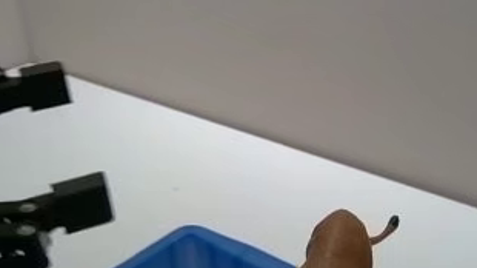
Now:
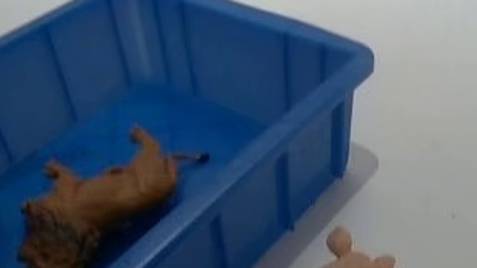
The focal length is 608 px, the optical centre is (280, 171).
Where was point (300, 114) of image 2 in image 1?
out of view
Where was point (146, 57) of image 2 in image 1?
out of view
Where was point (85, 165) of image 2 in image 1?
out of view
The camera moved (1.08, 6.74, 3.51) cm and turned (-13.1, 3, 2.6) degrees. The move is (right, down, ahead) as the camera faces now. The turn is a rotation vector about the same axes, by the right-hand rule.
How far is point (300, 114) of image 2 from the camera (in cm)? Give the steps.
Same point in image 1: out of view, so can't triangulate
Depth by eye ≈ 26.6 cm
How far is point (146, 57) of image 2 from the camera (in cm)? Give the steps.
Same point in image 1: out of view, so can't triangulate
Depth by eye ≈ 40.0 cm
